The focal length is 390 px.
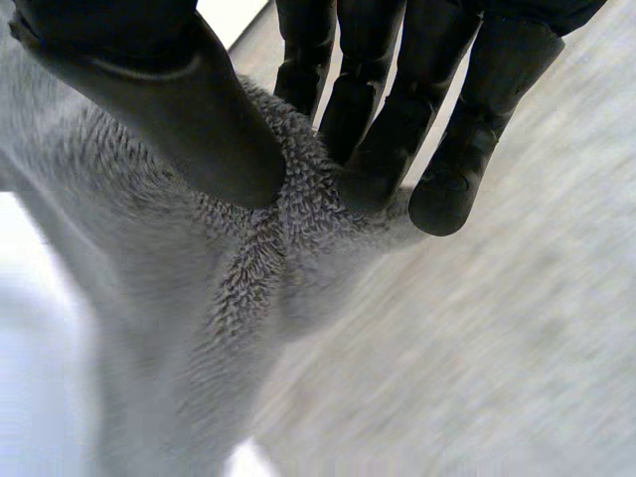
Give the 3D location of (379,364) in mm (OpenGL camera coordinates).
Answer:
(88, -176, -532)

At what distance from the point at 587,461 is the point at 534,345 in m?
0.12

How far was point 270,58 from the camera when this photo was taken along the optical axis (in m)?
0.77

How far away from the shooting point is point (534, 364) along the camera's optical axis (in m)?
0.46

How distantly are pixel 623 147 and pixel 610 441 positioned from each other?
0.34 m

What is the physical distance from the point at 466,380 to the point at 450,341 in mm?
49

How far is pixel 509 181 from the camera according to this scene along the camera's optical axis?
52.5 centimetres

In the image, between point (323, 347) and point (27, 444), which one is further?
point (323, 347)

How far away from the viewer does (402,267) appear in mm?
554

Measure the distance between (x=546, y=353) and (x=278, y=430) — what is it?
1.217ft

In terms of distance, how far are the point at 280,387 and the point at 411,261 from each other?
0.27 m

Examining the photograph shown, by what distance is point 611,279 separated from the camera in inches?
17.63

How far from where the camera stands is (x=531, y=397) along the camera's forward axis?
45.0 cm

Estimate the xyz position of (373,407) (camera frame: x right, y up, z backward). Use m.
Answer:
(0.078, -0.230, -0.520)

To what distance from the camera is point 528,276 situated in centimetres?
48.5

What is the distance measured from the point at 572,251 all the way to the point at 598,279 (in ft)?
0.14

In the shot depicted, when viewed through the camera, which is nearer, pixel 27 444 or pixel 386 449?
pixel 27 444

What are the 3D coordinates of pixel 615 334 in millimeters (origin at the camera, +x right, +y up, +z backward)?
(336, -111, -433)

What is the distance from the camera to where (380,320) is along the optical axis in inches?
21.57

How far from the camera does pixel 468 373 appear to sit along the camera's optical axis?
48.4 cm
